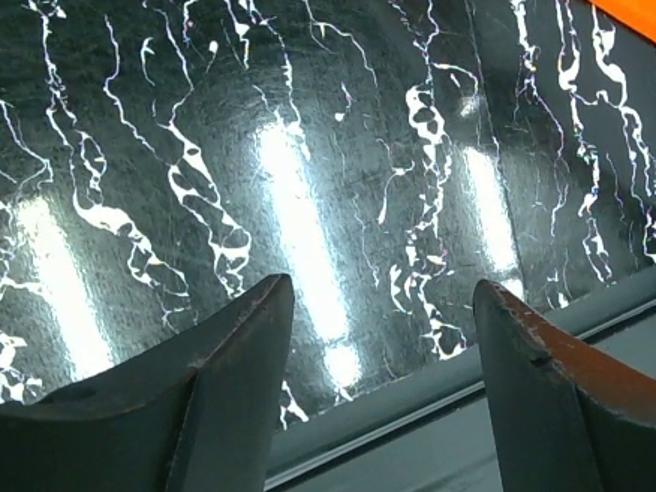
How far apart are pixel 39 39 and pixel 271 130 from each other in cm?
13.9

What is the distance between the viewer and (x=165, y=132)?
36.3 centimetres

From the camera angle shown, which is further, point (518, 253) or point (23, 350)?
point (518, 253)

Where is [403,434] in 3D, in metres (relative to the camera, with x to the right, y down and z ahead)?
(0.057, 0.141, 0.443)

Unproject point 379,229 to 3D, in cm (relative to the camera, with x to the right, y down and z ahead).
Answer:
(3.7, -1.2, 41.1)

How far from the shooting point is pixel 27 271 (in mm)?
357

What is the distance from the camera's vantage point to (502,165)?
42.9 centimetres

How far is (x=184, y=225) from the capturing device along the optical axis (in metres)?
0.376

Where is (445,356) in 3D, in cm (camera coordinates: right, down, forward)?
(9.0, 8.4, 44.3)

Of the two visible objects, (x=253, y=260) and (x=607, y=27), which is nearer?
(x=253, y=260)

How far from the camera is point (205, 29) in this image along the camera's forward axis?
1.175ft

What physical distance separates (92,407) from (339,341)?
355mm

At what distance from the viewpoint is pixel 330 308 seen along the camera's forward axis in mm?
412

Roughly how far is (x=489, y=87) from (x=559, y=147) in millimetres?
79

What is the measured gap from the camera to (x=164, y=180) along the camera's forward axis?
14.48 inches

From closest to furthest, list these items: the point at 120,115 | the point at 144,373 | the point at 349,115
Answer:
1. the point at 144,373
2. the point at 120,115
3. the point at 349,115

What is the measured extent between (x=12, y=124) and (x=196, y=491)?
12.56 inches

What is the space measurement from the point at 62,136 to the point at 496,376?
1.011ft

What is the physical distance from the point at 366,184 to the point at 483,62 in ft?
0.414

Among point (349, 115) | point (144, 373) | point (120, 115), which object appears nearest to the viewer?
point (144, 373)

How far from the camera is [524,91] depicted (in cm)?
42.4

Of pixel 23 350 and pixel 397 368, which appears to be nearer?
pixel 23 350

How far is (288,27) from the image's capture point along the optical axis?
1.216 feet
